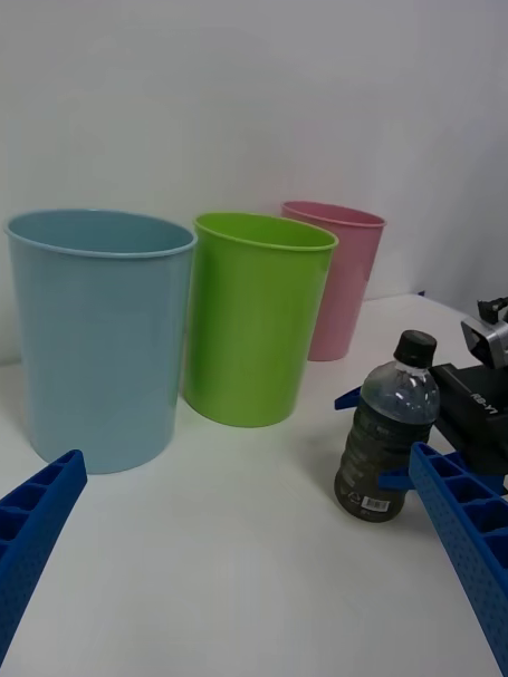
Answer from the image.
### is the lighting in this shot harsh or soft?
soft and a bit dim

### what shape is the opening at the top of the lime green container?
round

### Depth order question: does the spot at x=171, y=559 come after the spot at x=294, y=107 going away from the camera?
No

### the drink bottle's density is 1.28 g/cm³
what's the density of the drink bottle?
1.28 g/cm³

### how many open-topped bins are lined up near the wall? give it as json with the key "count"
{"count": 3}

